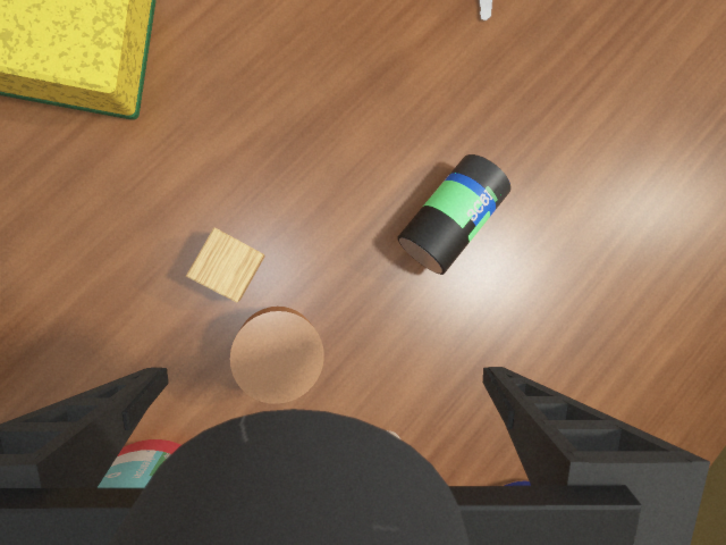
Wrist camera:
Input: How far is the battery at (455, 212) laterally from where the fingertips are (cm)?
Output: right 6.1 centimetres
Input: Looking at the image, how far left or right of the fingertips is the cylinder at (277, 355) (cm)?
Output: left 2.9 centimetres
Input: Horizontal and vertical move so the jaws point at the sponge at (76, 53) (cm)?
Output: left 11.2 centimetres; up 10.8 centimetres
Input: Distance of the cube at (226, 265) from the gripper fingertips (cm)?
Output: about 10.1 centimetres
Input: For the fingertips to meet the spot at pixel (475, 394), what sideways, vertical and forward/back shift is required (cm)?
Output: right 8.1 centimetres; down 7.5 centimetres; forward 11.5 centimetres
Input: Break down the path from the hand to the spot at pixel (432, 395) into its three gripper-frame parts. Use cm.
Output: right 5.4 centimetres; down 7.3 centimetres; forward 11.0 centimetres
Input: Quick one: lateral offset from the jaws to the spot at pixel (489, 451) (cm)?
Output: right 9.0 centimetres
